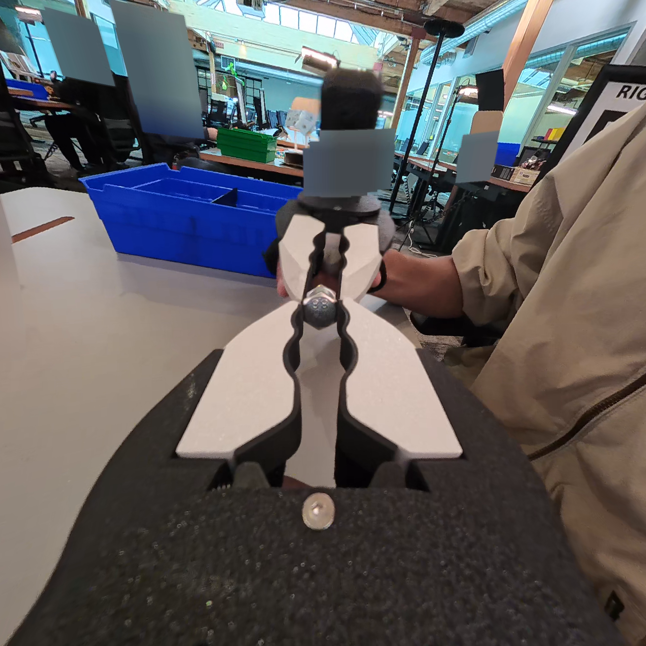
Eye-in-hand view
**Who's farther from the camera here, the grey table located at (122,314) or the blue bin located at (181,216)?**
blue bin

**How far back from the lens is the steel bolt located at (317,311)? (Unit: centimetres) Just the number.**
12.9

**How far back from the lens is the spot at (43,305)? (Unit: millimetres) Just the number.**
301

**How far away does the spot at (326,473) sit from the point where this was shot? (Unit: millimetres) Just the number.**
203

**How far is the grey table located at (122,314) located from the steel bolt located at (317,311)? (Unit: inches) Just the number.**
11.4

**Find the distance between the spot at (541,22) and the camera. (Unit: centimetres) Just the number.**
278.7

